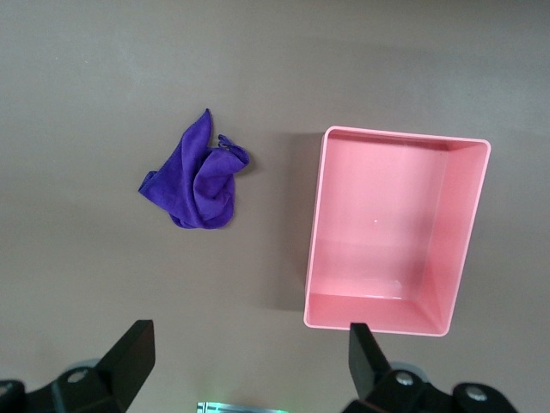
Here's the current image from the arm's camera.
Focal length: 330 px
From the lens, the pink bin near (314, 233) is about 0.534 m away.
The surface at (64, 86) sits 0.555 m from the camera.
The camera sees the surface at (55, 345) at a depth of 0.675 m.
